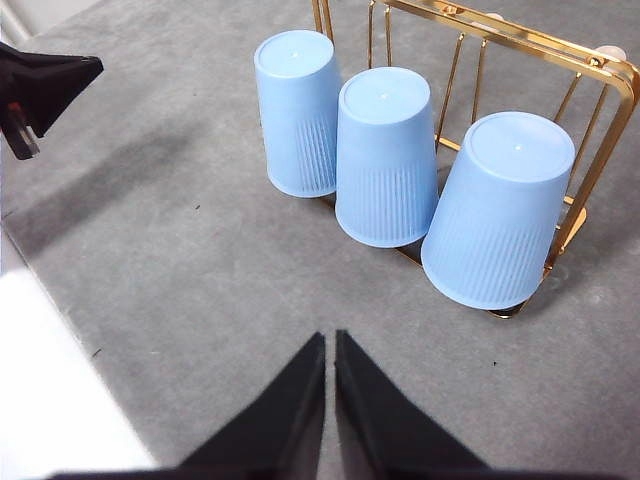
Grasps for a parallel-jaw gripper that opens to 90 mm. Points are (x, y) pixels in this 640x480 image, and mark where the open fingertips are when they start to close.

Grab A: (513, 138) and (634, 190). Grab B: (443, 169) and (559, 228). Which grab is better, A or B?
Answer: B

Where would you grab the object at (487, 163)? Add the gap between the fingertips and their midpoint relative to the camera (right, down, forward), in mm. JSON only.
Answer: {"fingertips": [[428, 184], [581, 212]], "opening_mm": 83, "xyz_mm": [99, -23, 258]}

